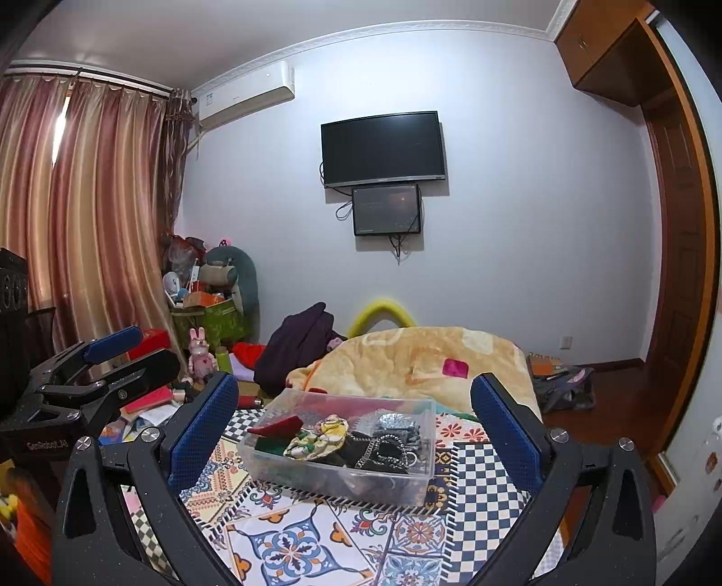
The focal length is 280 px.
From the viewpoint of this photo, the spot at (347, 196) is 1.65 meters away.
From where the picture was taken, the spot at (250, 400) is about 0.94 meters away.
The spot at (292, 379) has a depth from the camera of 0.88 meters.
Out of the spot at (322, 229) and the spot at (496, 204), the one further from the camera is the spot at (322, 229).
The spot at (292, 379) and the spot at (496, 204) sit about 1.43 meters from each other.
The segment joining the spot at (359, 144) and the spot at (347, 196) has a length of 0.34 meters.
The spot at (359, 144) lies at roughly 1.48 meters from the camera.
